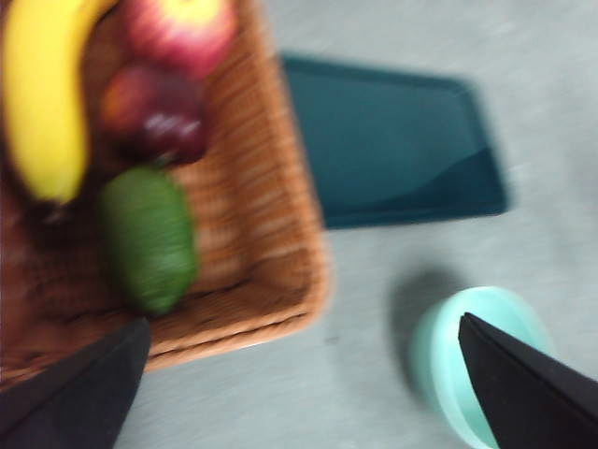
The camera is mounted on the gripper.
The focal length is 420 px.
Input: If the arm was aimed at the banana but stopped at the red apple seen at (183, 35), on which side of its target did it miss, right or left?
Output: right
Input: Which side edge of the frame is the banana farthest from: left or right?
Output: right
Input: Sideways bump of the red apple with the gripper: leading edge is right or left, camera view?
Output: left
